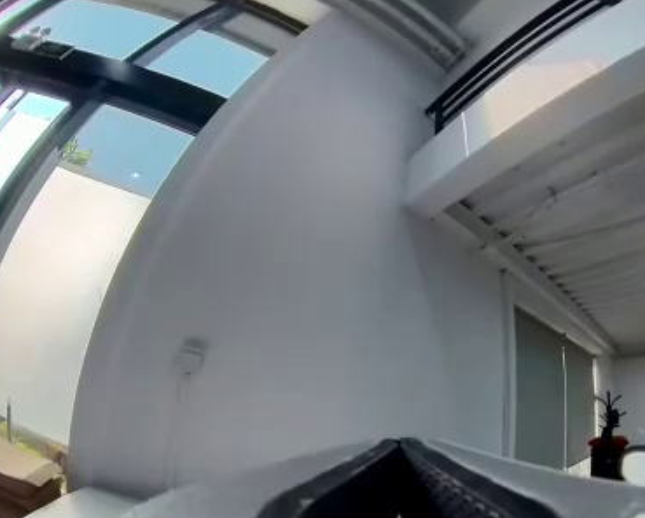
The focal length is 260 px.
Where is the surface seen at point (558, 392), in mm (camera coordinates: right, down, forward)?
(2693, 1498, 1994)

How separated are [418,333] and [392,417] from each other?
0.468m

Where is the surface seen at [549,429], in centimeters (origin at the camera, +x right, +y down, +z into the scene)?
(234.2, 177.3, 172.4)

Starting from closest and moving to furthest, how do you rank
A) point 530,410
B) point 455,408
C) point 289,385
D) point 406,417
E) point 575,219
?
point 289,385, point 406,417, point 455,408, point 575,219, point 530,410

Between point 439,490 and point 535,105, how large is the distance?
54.45 inches

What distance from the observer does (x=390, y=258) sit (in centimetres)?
139.8

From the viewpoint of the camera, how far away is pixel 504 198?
1564 millimetres

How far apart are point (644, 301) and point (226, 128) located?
4414 mm

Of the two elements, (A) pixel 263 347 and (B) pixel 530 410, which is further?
(B) pixel 530 410

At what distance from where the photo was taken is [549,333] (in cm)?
227.4

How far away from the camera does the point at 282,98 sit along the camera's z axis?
1513 millimetres

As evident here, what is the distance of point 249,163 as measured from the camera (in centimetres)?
127.6

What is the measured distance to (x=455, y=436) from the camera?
1.123 meters

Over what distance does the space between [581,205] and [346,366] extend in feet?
6.246

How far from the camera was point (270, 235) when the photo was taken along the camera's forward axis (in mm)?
1188

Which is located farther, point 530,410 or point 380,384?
point 530,410

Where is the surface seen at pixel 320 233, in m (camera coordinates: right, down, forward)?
(-0.009, -0.120, 1.285)

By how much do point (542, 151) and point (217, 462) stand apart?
2.179 meters

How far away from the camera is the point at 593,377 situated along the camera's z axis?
2.635m

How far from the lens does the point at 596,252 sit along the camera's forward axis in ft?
5.050

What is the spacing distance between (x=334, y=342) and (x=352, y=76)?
6.327ft

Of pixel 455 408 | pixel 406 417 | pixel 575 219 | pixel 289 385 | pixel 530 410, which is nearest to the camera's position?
pixel 289 385
